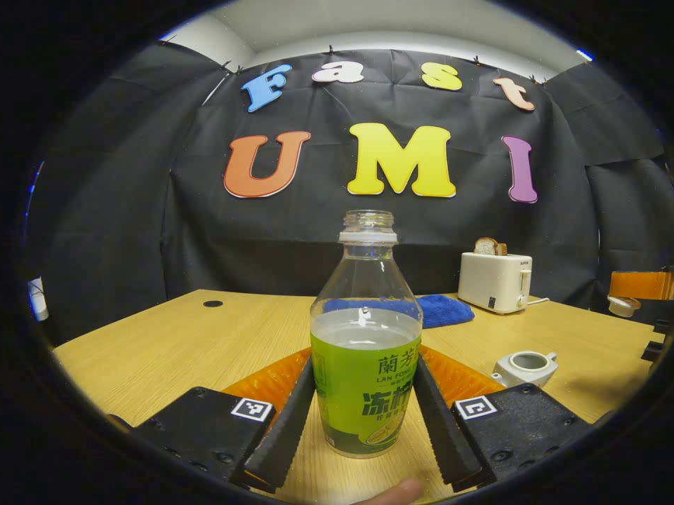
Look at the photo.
For the spot at pixel (374,269) versus the spot at pixel (232,228), closer to the camera is the spot at pixel (374,269).
From where the picture was taken, the spot at pixel (487,216) is about 575 mm away.
Along the camera's viewing axis, the spot at pixel (357,100) is 612 mm out.
In this image, the depth of the spot at pixel (234,144) is roughly 659 mm.
As the crow flies, the spot at pixel (411,257) to the spot at pixel (234,144) is 752 mm.
From where the picture was taken, the spot at pixel (483,186) is about 571 mm away.
